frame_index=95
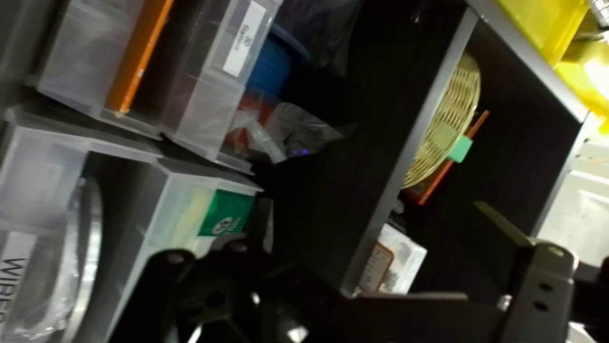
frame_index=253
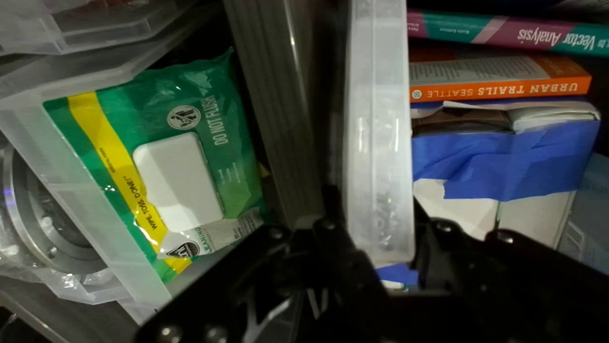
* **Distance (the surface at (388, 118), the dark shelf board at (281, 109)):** 4.9 cm
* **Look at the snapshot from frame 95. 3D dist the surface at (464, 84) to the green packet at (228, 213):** 35.5 cm
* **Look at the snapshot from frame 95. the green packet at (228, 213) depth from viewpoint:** 45.0 cm
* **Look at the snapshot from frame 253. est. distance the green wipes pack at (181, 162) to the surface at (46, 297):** 29.3 cm
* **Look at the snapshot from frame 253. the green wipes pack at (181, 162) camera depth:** 34.1 cm
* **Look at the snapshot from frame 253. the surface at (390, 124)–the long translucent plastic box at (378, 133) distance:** 0.7 cm
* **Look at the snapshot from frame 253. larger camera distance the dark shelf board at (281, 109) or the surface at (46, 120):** the surface at (46, 120)
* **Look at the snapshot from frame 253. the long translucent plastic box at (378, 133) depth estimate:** 14.3 cm
